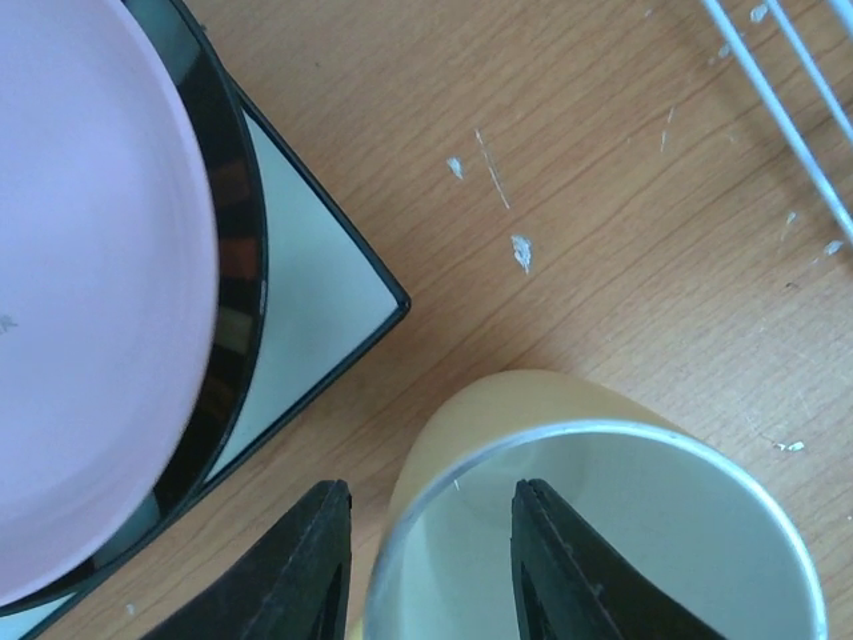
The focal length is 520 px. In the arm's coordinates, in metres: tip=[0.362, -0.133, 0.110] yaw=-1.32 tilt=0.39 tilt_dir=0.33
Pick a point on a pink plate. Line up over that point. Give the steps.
Pink plate: at (108, 230)
Where the gripper would land: (429, 512)
Gap right in the image ≈ -0.097 m
Gap up in the image ≈ 0.060 m
Image right, in the arm's axes = (cos(yaw), sin(yaw)) = (cos(-1.32), sin(-1.32)) = (0.248, -0.969)
Image up, in the arm's axes = (-sin(yaw), cos(yaw)) = (0.969, 0.248)
Move = gap right × image right + gap up × image up = -0.097 × (0.248, -0.969) + 0.060 × (0.969, 0.248) = (0.034, 0.109) m
Goal = tip + move = (0.362, -0.133) + (0.034, 0.109) = (0.396, -0.024) m
Distance to move = √(0.034² + 0.109²) = 0.114 m
Lined up to begin with (within 0.02 m)? 0.114 ≥ 0.02, so no
